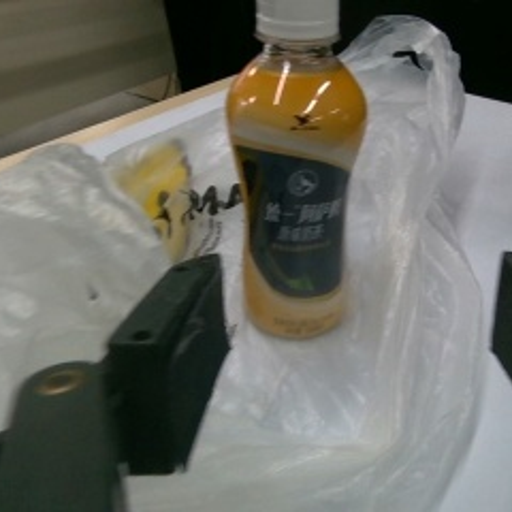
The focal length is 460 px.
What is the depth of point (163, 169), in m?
0.280
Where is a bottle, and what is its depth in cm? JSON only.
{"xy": [295, 105], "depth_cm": 17.9}
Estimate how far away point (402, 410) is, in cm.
22.0
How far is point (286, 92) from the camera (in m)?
0.179
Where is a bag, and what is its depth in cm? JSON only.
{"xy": [340, 425], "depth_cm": 21.4}
